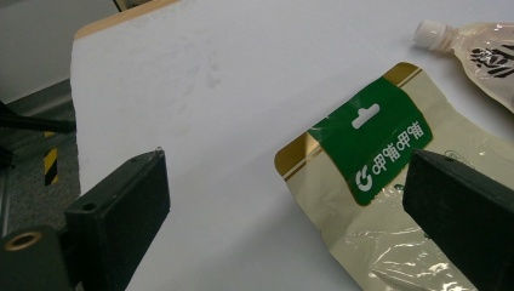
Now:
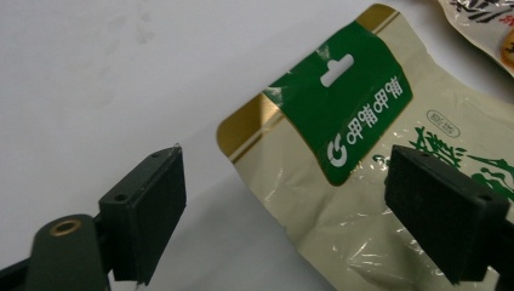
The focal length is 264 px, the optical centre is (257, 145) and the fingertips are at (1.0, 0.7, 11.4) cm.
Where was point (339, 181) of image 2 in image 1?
[364, 203]
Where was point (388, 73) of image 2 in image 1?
[410, 118]
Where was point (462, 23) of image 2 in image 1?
[481, 77]
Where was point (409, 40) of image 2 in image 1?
[430, 92]
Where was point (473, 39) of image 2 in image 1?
[489, 91]
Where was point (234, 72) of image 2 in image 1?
[284, 112]
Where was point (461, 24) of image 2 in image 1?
[480, 78]
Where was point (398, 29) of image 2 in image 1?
[420, 83]
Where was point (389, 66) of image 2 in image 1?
[411, 112]
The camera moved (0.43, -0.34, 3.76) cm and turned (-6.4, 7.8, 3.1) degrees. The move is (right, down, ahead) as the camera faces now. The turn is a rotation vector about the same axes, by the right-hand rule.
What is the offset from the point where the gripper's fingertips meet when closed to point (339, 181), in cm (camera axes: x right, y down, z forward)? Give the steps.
In image 1: (364, 203)
Lens distortion: small
Corrected for the turn = (364, 203) rotated by (6.4, -7.8, -3.1) degrees = (325, 166)
Disparity in y = 166 - 181 = -15 px
Pixels from centre = 166 - 145 = 21 px
Depth = (focal length * move down - pixels from centre * move ahead) / disparity = (264 * (-0.34) - 21 * 3.76) / (-15) = (-89.76 - 78.96) / (-15) = -168.72 / (-15) = 11.2 cm
Right of the camera = (x - centre x) * depth / focal length = (339 - 257) * 11.2 / 264 = 3.5 cm
Down from the camera = (y - centre y) * depth / focal length = (181 - 145) * 11.2 / 264 = 1.5 cm
Offset = (right, down, depth) - fingertips = (3.5, 1.5, 11.2) - (1.0, 0.7, 11.4) = (2.5, 0.8, -0.2) cm
Between the fingers? maybe
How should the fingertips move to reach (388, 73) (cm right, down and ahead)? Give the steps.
In image 1: (410, 118)
Lens distortion: small
Corrected for the turn = (410, 118) rotated by (6.4, -7.8, -3.1) degrees = (365, 84)
Disparity in x = 365 - 388 = -23 px
Pixels from centre = 365 - 257 = 108 px
Depth = (focal length * move right - pixels from centre * move ahead) / disparity = (264 * 0.43 - 108 * 3.76) / (-23) = (113.52 - 406.08) / (-23) = -292.56 / (-23) = 12.7 cm
Right of the camera = (x - centre x) * depth / focal length = (388 - 257) * 12.7 / 264 = 6.3 cm
Down from the camera = (y - centre y) * depth / focal length = (73 - 145) * 12.7 / 264 = -3.5 cm
Offset = (right, down, depth) - fingertips = (6.3, -3.5, 12.7) - (1.0, 0.7, 11.4) = (5.3, -4.2, 1.3) cm
Between the fingers? no
